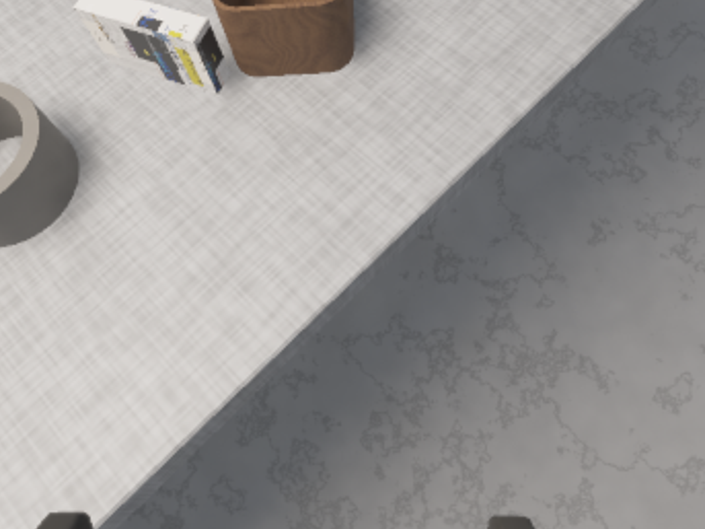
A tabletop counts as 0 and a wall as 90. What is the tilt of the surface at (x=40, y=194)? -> Around 90 degrees.
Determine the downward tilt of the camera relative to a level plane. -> Around 68 degrees.
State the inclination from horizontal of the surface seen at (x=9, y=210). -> Around 90 degrees.
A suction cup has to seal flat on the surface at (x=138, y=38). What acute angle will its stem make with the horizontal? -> Around 0 degrees.
